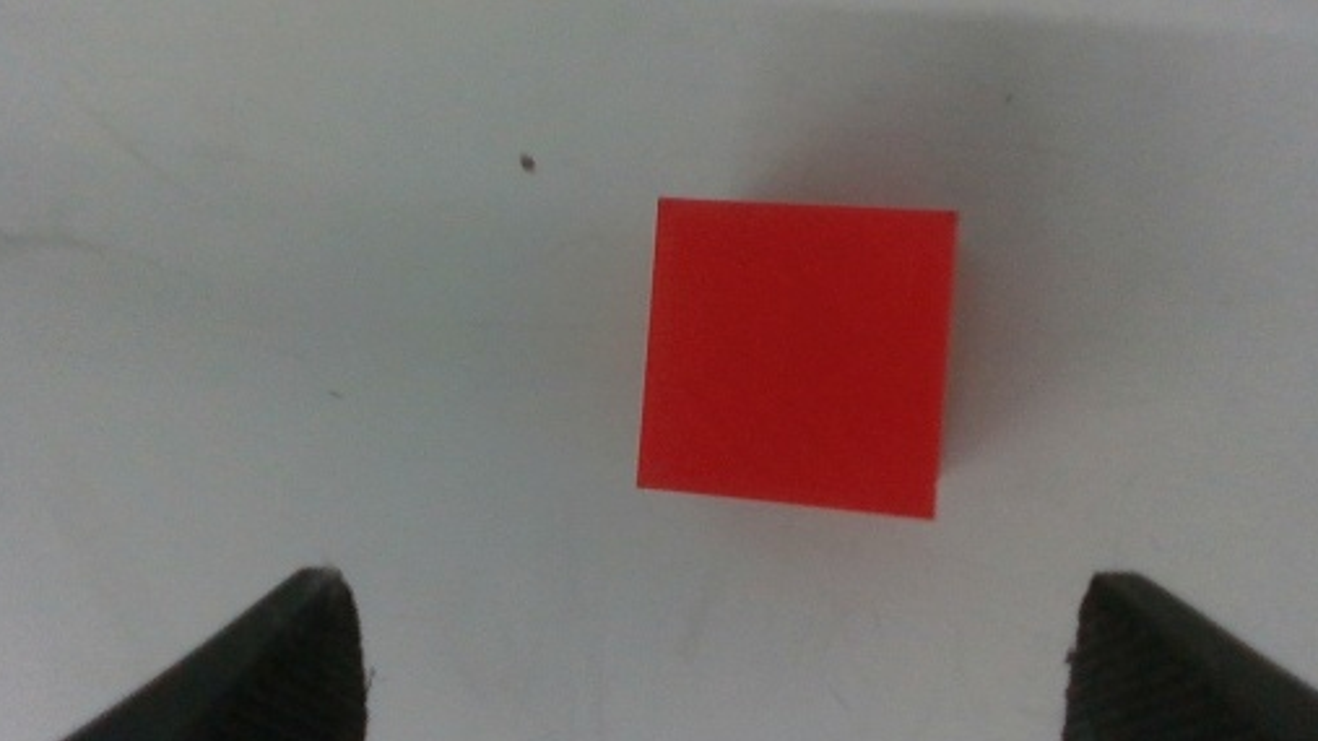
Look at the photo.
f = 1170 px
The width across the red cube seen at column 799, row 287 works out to 4.9 cm.
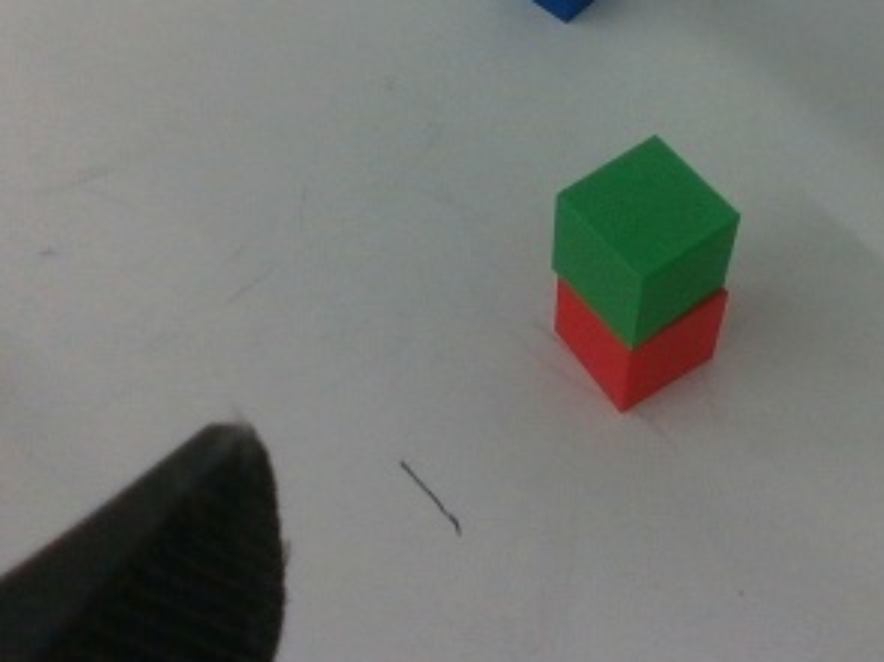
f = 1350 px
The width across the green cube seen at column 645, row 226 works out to 6.5 cm.
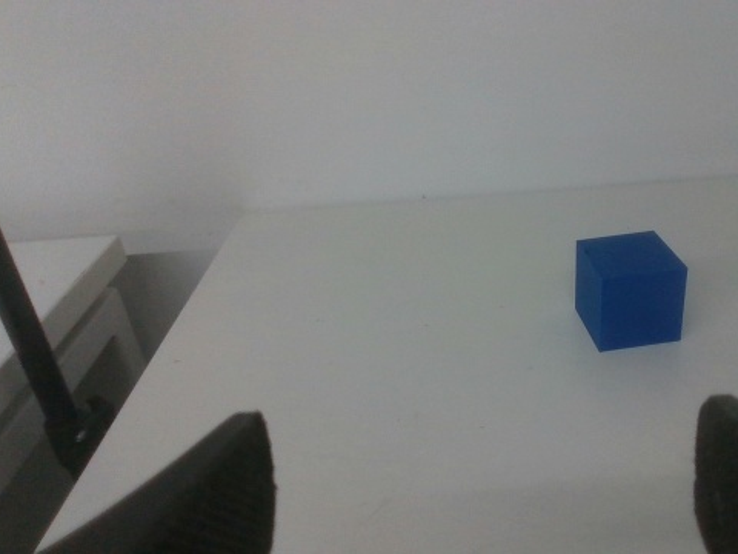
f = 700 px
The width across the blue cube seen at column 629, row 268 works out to 6.9 cm.
